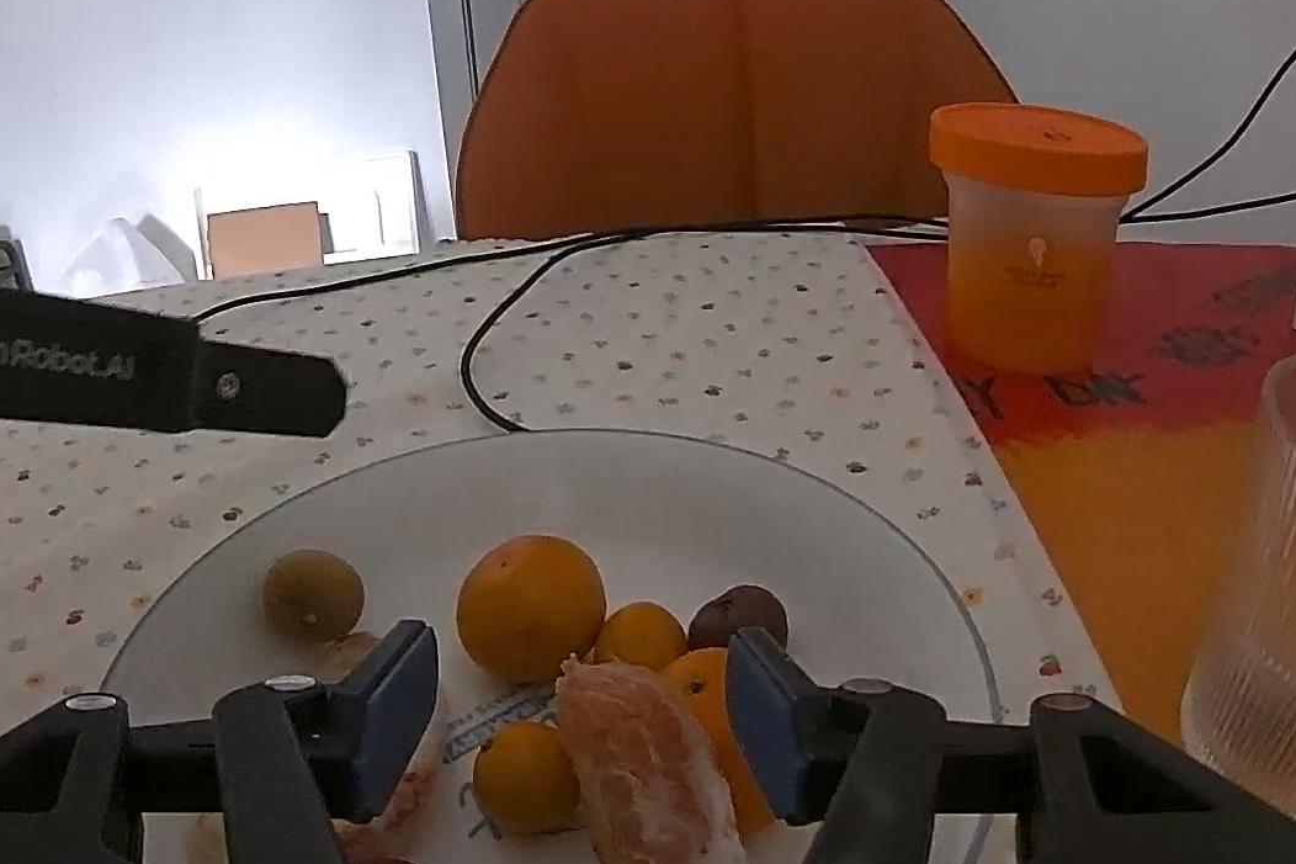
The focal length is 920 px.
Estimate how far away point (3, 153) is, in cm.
163.8
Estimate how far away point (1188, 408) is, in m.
0.34
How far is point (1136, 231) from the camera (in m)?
0.88
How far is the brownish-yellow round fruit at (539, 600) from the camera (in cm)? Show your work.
Actual size ≈ 3.9 cm
Endpoints: (471, 659), (589, 558)
Apparent size = √((589 − 471)² + (659 − 558)²) = 155 px
Depth = focal length × actual size / apparent size = 920 × 3.9 / 155 = 23.1 cm
